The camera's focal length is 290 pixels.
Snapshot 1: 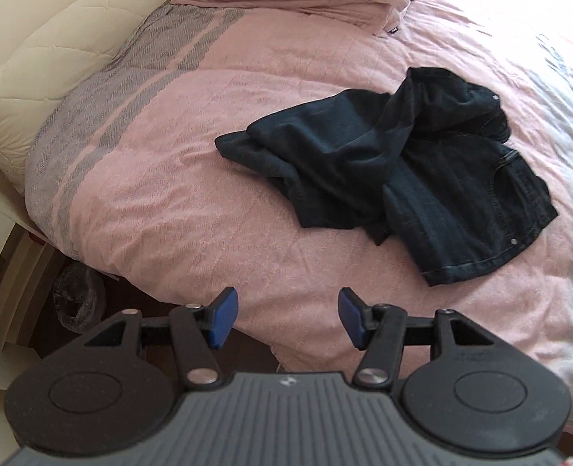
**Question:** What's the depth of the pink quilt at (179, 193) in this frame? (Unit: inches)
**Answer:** Around 17.1 inches.

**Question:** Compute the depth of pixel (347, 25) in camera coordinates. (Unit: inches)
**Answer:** 24.8 inches or so.

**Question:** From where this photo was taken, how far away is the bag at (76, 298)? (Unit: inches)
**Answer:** It's 34.8 inches away.

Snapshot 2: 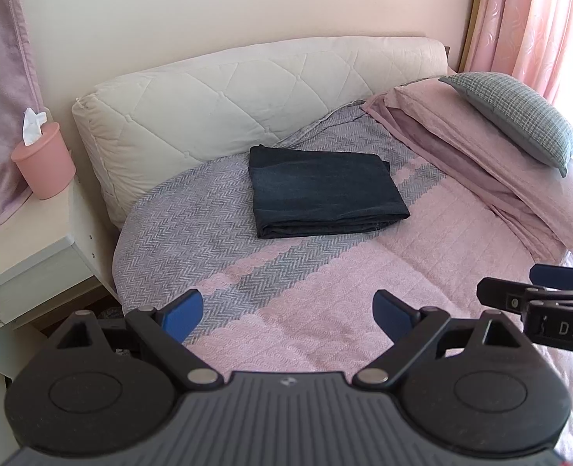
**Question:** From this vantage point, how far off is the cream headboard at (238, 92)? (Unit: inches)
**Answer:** Roughly 25.2 inches.

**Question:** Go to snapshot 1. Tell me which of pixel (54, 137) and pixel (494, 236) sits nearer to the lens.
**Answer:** It looks like pixel (494, 236) is nearer.

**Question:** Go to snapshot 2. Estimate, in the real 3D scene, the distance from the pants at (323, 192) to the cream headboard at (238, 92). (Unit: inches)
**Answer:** 12.6 inches or so.

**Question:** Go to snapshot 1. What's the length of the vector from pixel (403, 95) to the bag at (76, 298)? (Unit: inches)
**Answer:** They're about 47.0 inches apart.

